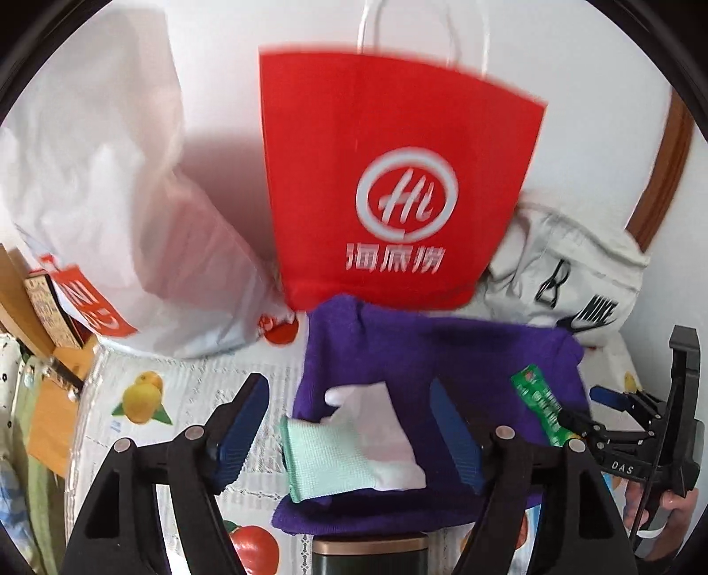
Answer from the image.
What's the depth to point (318, 106)? In centimetres, please. Digits only. 14.6
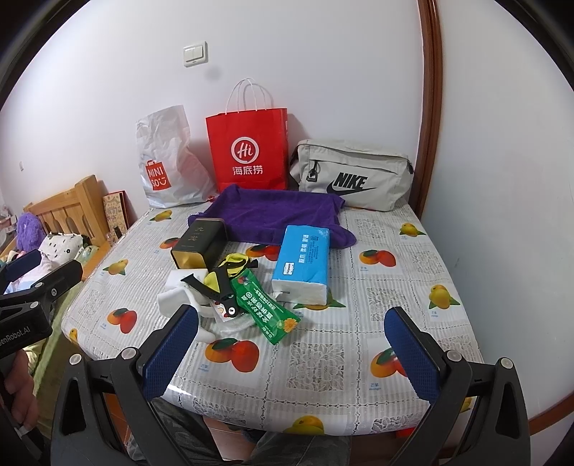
What's the depth to point (426, 377)? In centimetres, please. Digits only. 6.1
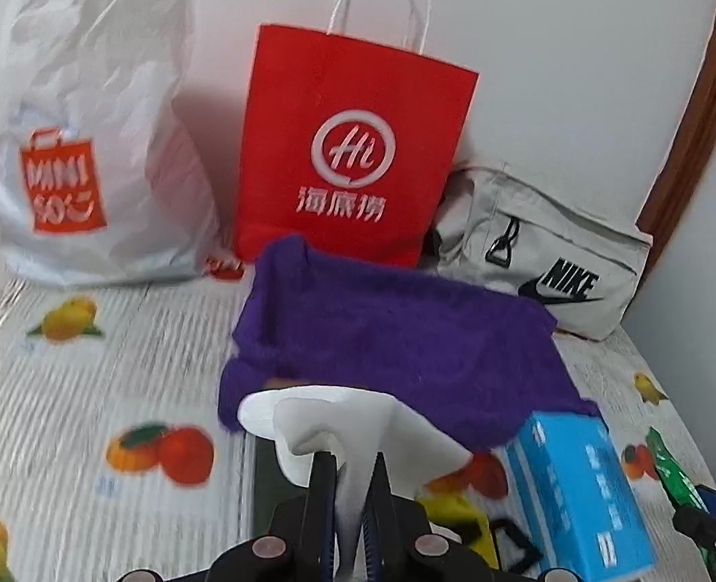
What's the depth to point (431, 147)? In centimetres, please. Digits only. 43.4
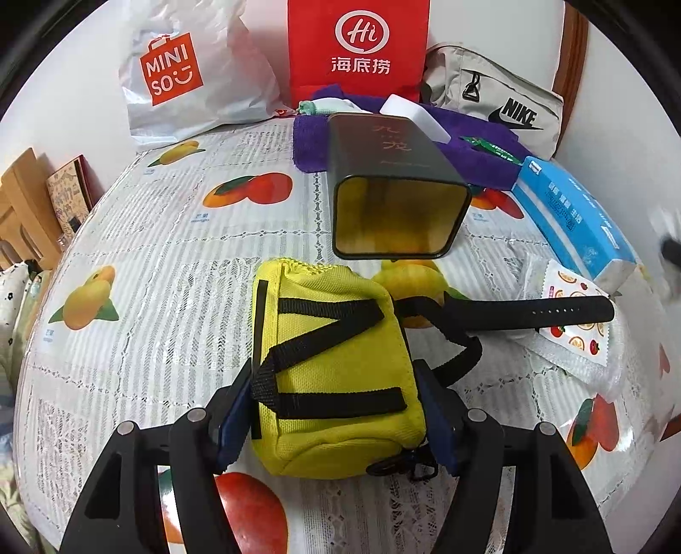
What's the depth to point (265, 81)? In centimetres, please. Digits only. 28.7
